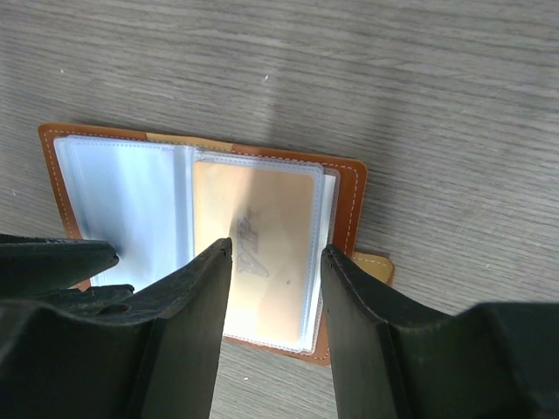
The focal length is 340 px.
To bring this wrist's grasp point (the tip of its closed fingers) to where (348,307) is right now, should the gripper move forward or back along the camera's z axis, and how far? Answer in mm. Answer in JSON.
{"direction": "back", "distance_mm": 59}

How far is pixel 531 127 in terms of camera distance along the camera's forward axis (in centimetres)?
12.0

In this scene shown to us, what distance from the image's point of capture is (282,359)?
0.183m

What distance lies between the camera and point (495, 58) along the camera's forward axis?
117mm

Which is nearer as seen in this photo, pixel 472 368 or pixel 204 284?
pixel 472 368

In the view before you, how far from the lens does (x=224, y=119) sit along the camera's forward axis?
151mm

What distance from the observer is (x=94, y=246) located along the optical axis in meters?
0.171

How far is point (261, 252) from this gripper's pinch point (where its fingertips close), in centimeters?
1.1

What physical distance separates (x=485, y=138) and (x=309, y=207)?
7.1 centimetres

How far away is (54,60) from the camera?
166 mm

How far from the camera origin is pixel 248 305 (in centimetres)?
17.0

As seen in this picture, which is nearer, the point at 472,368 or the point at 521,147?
the point at 472,368

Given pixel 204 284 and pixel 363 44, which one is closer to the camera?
pixel 204 284

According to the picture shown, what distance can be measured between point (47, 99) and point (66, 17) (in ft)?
0.138

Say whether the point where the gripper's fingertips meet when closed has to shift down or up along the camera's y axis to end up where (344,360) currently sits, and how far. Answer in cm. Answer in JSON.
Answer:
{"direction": "down", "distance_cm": 2.4}

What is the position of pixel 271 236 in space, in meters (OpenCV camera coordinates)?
(-0.004, 0.012, 0.154)

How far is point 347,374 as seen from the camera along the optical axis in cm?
9.2

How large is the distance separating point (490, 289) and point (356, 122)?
0.089 meters

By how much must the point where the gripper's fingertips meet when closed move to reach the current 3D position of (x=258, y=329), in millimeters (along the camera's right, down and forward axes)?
(-9, 43, 24)

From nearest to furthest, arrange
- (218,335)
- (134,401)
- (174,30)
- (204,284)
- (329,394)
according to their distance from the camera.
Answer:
1. (134,401)
2. (204,284)
3. (218,335)
4. (174,30)
5. (329,394)

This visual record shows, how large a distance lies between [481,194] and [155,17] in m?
0.153

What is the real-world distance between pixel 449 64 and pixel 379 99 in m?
0.026

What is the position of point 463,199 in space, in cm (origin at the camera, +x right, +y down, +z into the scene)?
(7.2, -0.4, 13.3)

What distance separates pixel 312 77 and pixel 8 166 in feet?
0.601

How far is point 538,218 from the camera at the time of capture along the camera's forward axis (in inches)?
5.03

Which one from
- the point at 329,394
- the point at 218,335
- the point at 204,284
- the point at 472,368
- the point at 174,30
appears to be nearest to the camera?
the point at 472,368

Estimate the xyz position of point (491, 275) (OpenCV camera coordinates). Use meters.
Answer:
(0.086, 0.027, 0.139)
